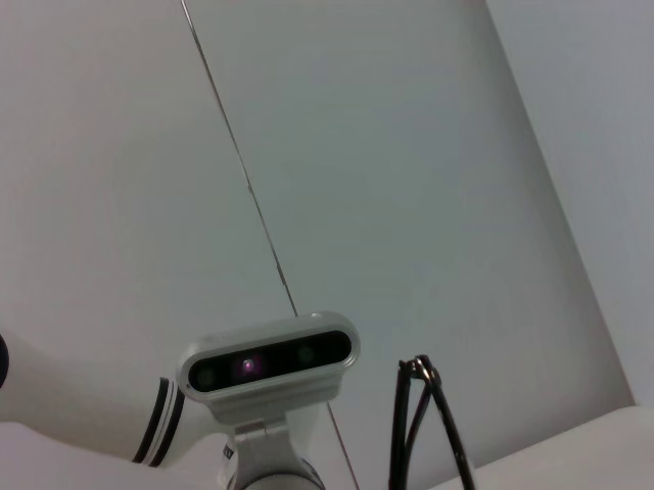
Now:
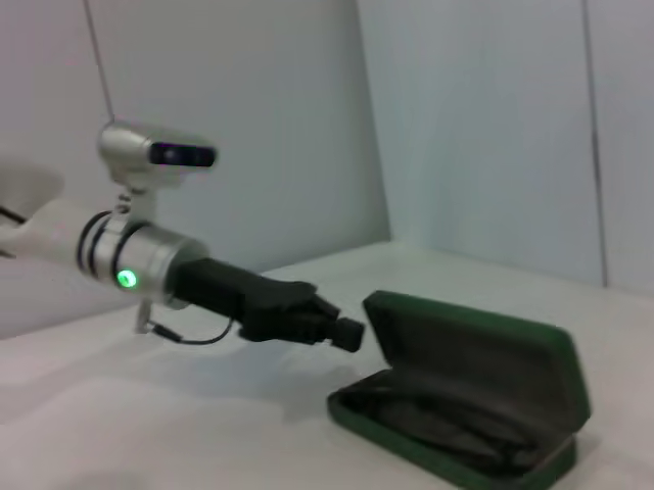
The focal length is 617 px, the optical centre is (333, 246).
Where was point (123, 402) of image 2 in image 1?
out of view
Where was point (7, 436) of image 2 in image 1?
out of view
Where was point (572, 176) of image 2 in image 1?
out of view
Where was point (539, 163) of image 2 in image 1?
out of view
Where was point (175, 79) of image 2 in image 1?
[363, 279]
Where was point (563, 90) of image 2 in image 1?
out of view
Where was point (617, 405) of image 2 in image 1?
out of view
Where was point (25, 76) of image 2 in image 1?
[222, 311]
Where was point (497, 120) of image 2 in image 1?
out of view
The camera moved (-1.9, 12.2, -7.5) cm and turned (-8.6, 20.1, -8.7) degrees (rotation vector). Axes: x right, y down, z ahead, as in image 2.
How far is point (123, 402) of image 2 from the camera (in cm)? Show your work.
In image 1: out of view, so can't triangulate
Estimated depth: about 51.1 cm
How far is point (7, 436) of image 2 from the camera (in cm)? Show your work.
In image 1: out of view, so can't triangulate
Estimated depth: about 47.7 cm
